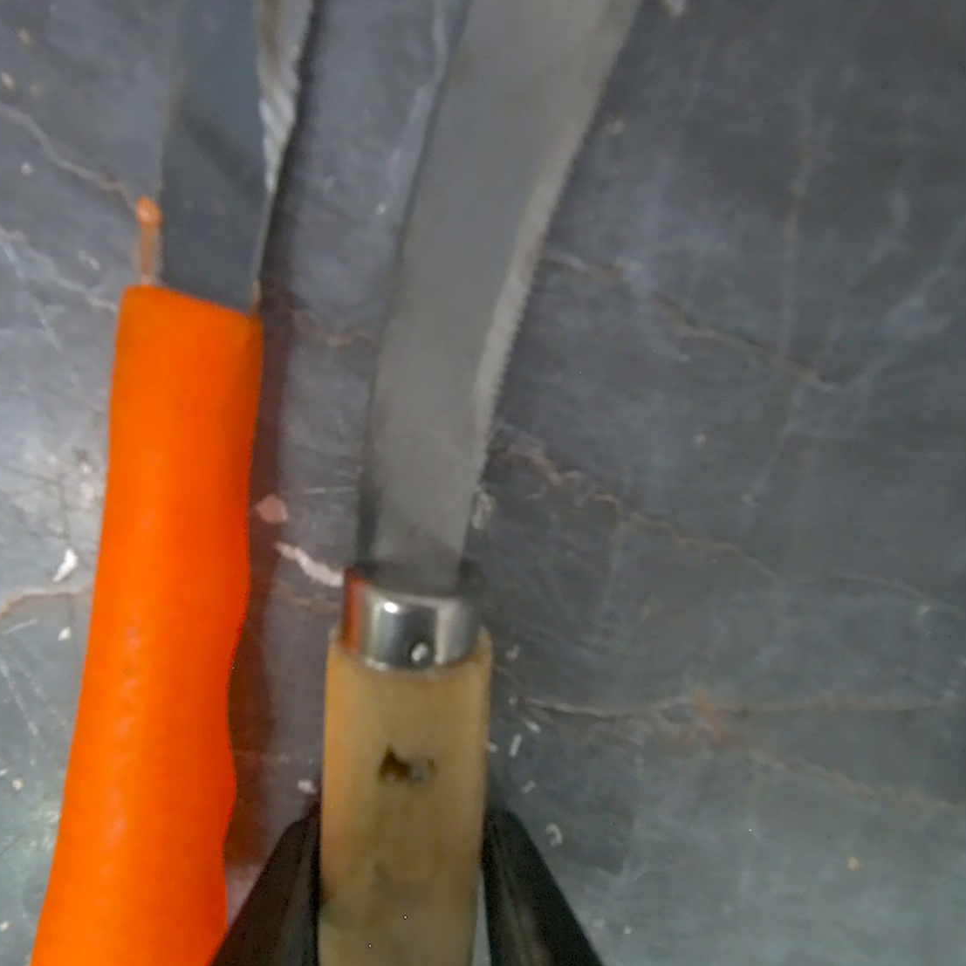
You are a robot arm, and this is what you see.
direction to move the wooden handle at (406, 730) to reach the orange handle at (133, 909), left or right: left
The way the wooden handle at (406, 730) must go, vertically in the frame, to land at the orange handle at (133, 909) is down.
